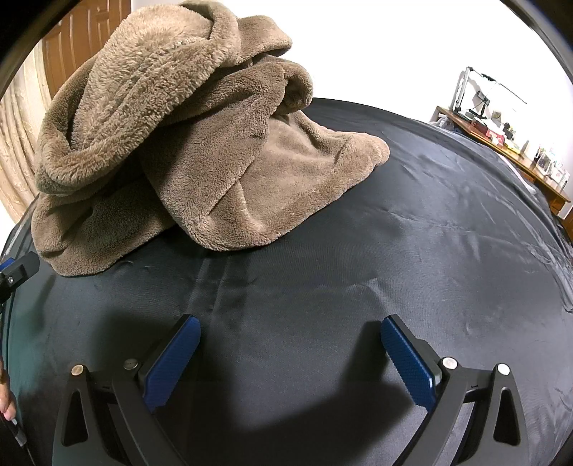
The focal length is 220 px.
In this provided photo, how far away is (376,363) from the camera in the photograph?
104mm

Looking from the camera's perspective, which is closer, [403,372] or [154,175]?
[403,372]

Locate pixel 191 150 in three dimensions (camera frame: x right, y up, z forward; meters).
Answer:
(-0.058, 0.062, 0.114)

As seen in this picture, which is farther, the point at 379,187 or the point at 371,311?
the point at 379,187

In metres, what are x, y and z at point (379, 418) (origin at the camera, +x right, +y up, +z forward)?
(0.047, -0.086, 0.085)

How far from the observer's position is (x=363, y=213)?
0.166 metres

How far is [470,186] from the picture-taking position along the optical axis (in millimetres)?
209

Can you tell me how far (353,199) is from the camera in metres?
0.174

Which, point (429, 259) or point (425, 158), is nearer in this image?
point (429, 259)

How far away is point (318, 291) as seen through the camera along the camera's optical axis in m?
0.128

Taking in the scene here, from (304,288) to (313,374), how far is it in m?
0.050

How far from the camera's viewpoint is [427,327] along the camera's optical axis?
11.5 cm

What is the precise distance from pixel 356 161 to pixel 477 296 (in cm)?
14.7

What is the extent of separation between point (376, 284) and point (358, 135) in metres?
0.135

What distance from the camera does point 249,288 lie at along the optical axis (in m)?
0.129

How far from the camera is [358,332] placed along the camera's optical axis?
11.4 cm

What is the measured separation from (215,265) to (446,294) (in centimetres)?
16.0

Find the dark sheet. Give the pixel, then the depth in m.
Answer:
(411, 222), 0.164 m

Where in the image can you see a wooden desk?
(542,178)
